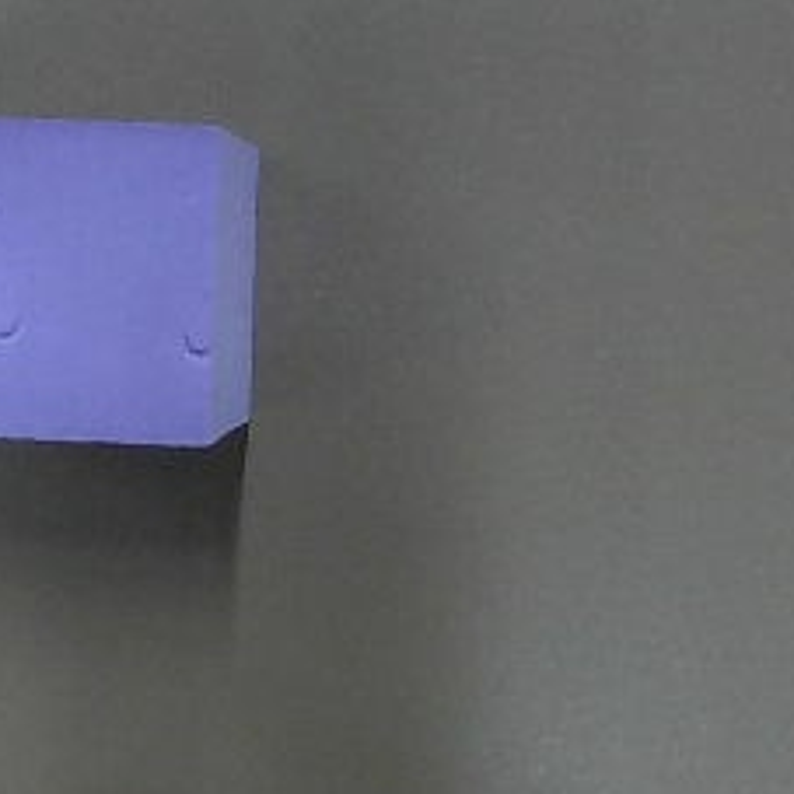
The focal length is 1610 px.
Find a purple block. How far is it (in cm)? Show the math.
Location: (71, 253)
Opposite edges: (69, 438), (80, 124)
Apparent size = sqrt((80 - 69)^2 + (438 - 124)^2) = 314 px
True size: about 5.9 cm
Distance = focal length * true size / apparent size = 1610 * 5.9 / 314 = 30.3 cm
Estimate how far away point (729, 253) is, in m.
0.349
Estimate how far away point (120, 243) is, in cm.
30.0
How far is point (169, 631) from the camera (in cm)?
35.7
